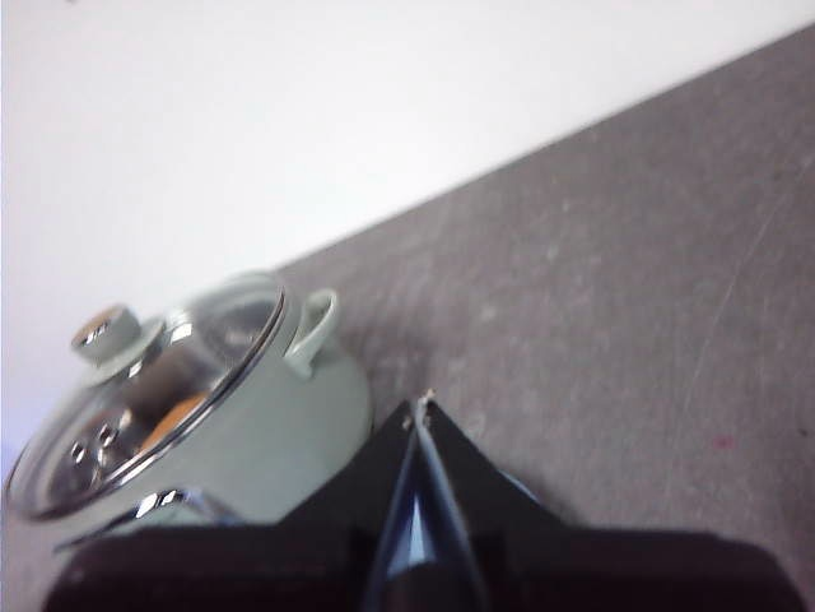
To line the gripper up with the steamer at pixel 218,422, it should move 4.7 inches to the left and 4.6 inches down.
Depth-wise, along the approach, the steamer at pixel 218,422 lies in front of the fingers by 7.1 inches.
